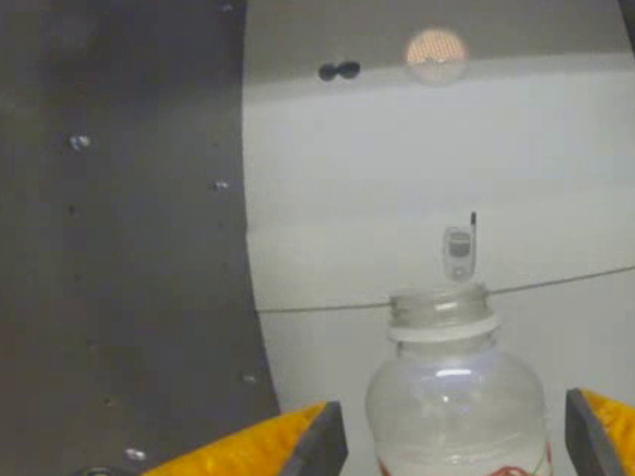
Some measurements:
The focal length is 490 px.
[request] Camera distance of point (280, 202)?
[reply] 41.9 cm.
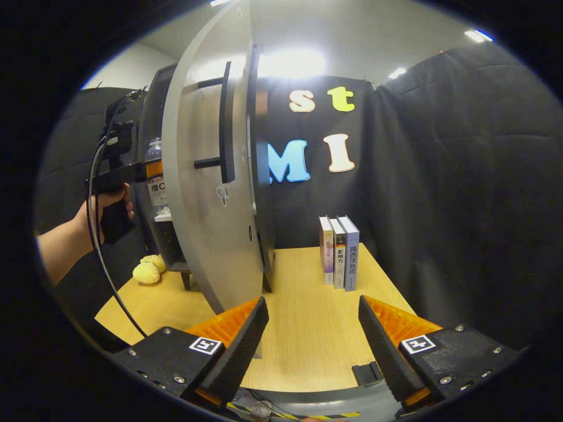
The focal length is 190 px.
[request] Camera distance of point (258, 276)?
[reply] 43.2 cm.
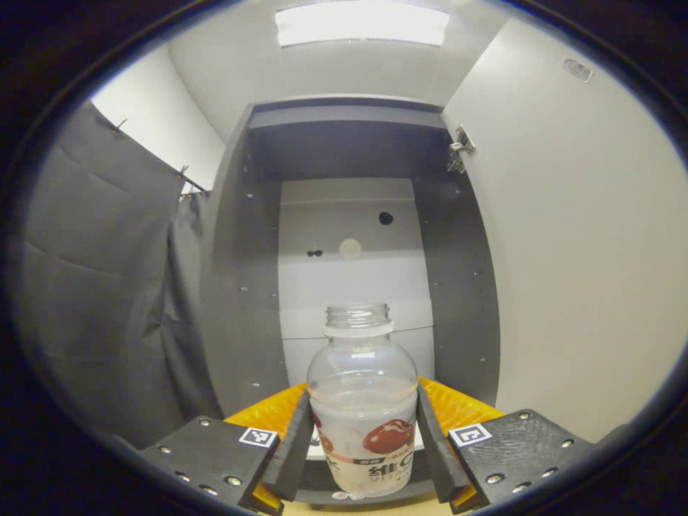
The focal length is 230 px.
[request] Camera distance of point (385, 371)?
[reply] 10.2 cm.
